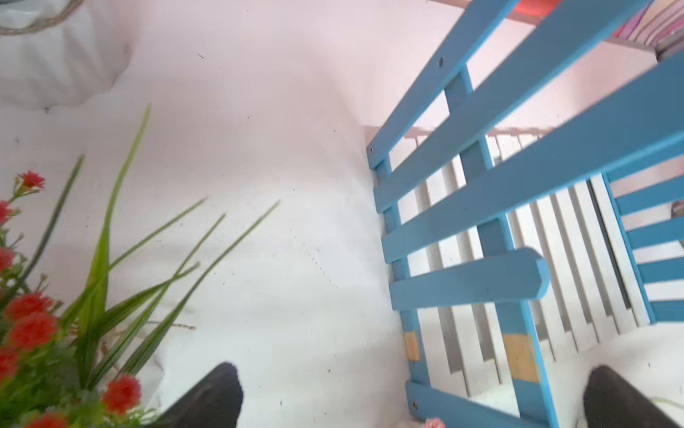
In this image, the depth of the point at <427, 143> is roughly 21.4 cm.
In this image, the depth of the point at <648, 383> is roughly 33.6 cm.
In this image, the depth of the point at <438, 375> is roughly 27.4 cm.
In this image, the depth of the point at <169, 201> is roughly 27.8 cm.
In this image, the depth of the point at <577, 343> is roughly 31.2 cm.
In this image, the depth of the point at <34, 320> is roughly 12.0 cm.
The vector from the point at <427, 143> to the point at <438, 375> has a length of 17.1 cm.
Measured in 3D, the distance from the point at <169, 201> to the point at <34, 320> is 16.5 cm.
